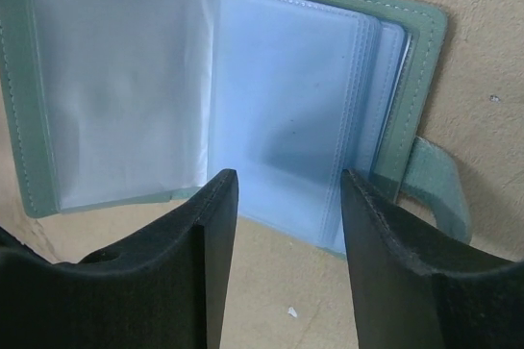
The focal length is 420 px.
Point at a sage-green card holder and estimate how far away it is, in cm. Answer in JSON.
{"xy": [190, 67], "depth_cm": 16.0}
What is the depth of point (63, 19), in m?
0.131
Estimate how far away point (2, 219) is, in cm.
36.5
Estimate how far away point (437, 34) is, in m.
0.124
